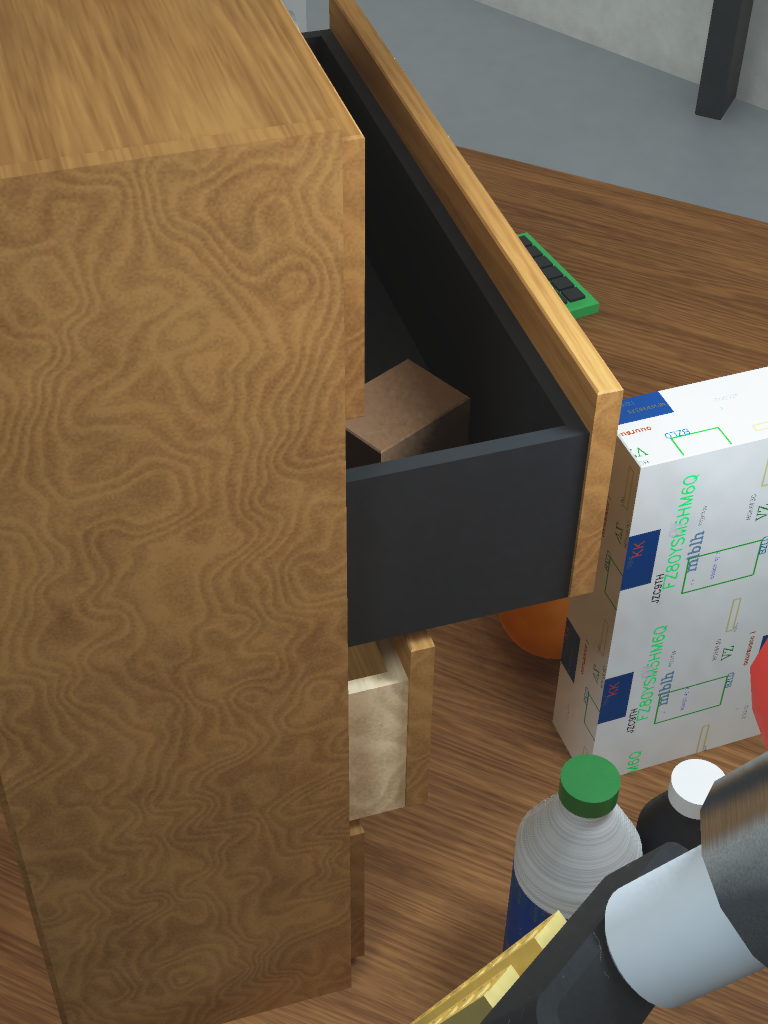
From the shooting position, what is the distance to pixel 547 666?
1.050 metres

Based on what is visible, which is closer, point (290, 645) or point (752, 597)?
point (290, 645)

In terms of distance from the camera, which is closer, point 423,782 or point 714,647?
point 423,782

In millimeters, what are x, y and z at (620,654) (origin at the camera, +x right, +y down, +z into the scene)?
(141, 85, 891)

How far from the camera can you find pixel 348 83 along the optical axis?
2.887 feet

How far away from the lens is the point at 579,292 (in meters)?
1.356

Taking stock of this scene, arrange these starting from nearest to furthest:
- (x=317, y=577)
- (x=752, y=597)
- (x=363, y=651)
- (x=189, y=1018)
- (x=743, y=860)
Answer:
(x=743, y=860) → (x=317, y=577) → (x=363, y=651) → (x=189, y=1018) → (x=752, y=597)

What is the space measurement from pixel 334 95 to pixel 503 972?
1.059 ft

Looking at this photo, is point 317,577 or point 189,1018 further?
point 189,1018

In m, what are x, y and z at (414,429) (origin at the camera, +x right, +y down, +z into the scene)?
(0.015, -0.041, 0.738)

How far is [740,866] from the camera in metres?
0.455

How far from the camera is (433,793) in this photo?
96.9cm

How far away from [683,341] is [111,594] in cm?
84.3

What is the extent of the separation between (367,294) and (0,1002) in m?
0.464

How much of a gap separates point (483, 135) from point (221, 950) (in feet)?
9.353

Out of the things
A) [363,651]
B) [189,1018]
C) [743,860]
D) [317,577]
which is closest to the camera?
[743,860]

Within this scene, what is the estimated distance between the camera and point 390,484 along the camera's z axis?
62.7 cm

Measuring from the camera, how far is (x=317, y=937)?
0.820 m

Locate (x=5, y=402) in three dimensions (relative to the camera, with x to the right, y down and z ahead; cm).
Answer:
(-13.3, -3.8, 52.3)

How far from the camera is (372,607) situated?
675 mm

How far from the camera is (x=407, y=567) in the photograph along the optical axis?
0.664 metres

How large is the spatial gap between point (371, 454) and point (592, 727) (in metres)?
0.300

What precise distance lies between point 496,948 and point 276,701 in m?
0.297
